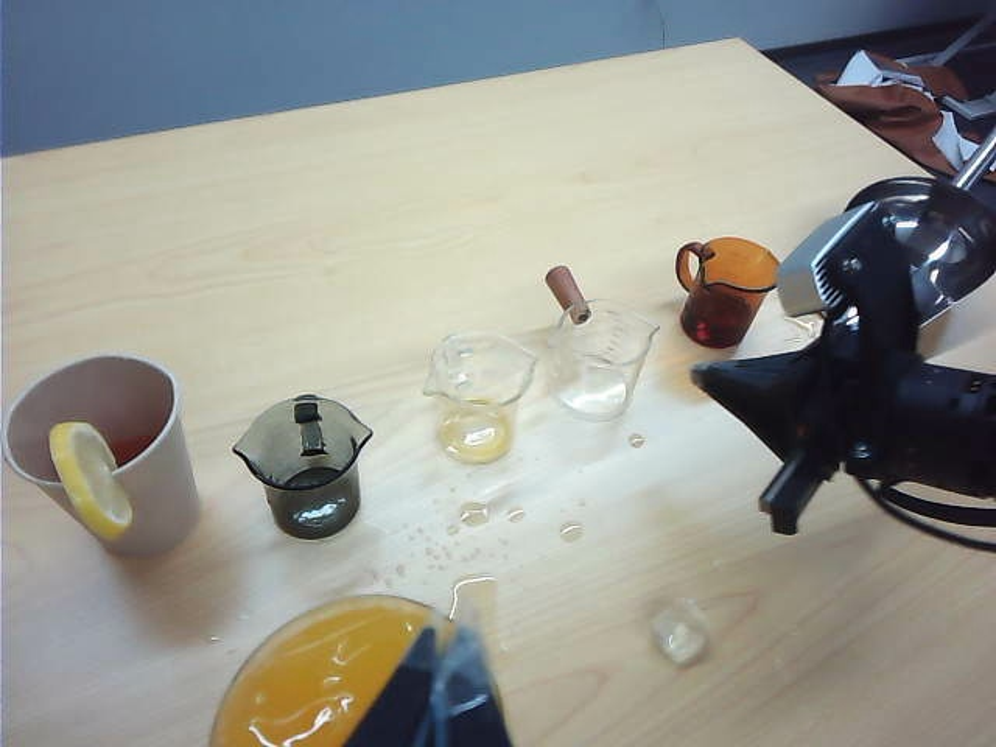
The true width of the measuring cup at x=478, y=380 is six centimetres.
The measuring cup at x=478, y=380 sits forty-nine centimetres from the camera.
